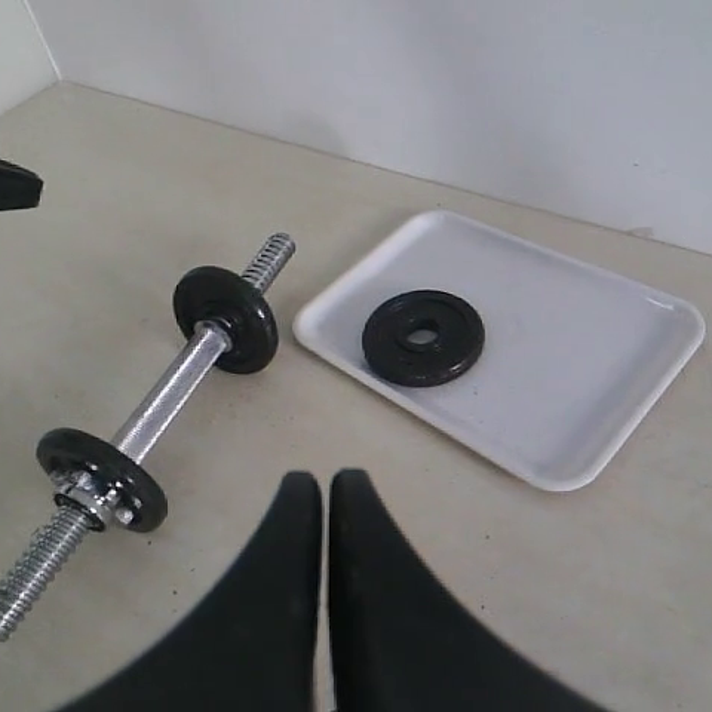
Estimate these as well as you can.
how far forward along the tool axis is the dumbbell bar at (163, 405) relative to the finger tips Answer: 13.5 inches
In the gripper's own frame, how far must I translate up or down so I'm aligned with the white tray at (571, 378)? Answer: 5.7 inches down
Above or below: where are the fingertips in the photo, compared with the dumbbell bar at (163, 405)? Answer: below
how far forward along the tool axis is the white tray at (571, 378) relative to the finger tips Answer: 14.6 inches
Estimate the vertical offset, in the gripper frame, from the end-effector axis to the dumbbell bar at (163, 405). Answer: 6.0 inches down
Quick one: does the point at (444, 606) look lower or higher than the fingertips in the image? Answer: lower
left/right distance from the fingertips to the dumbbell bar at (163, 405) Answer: 4.3 inches to the left
